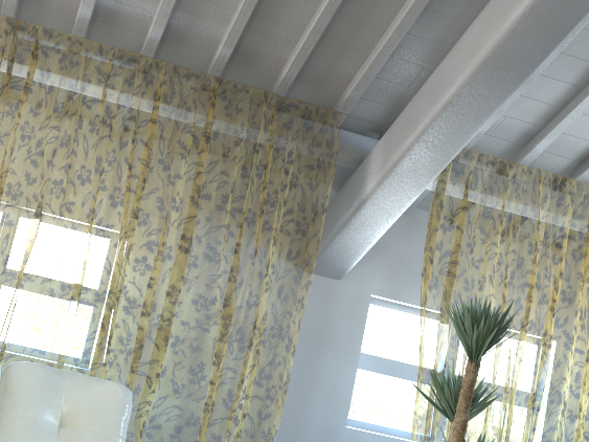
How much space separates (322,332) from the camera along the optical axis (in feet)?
21.5

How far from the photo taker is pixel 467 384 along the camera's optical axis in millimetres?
4726

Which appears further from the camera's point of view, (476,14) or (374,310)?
(374,310)

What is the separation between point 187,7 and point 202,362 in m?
6.42

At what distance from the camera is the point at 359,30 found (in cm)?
537

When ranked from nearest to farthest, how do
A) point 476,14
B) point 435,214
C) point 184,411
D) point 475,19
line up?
point 475,19 < point 476,14 < point 184,411 < point 435,214

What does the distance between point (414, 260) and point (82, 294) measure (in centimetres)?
529

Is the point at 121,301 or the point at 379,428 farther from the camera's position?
the point at 121,301

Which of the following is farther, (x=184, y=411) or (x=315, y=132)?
(x=315, y=132)

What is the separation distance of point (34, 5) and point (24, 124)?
6.06 metres

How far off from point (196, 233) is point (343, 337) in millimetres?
4966

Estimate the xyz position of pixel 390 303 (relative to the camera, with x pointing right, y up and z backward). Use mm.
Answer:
(689, -591, -6870)

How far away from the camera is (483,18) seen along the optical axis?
4.78 meters

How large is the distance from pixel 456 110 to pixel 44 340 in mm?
6954

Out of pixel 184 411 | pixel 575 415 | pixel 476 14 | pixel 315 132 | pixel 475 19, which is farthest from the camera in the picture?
pixel 575 415

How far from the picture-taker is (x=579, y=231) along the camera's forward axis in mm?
12895

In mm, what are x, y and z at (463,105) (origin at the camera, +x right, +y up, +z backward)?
(893, 616, -5013)

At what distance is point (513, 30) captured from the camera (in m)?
4.55

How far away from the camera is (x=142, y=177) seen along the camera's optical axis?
1568 centimetres

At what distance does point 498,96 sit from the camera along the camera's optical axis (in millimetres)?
4949

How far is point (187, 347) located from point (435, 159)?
20.4 ft

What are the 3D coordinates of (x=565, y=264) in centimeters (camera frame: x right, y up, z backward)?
(360, -57, -1292)

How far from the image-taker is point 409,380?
6.87 meters
